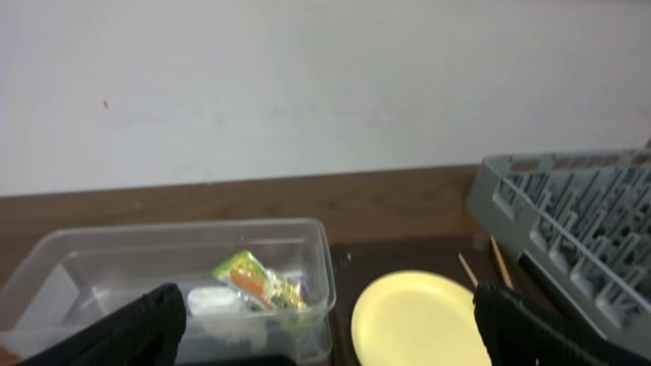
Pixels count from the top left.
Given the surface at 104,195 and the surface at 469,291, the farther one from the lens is the surface at 104,195.
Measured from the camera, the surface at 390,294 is 443 millimeters away.
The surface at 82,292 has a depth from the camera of 410 millimeters.
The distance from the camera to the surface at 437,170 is 733 millimeters.
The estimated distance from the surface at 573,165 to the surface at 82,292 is 821 millimeters.
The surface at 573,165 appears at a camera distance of 622 millimeters.
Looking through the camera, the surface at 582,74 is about 686 millimeters away.
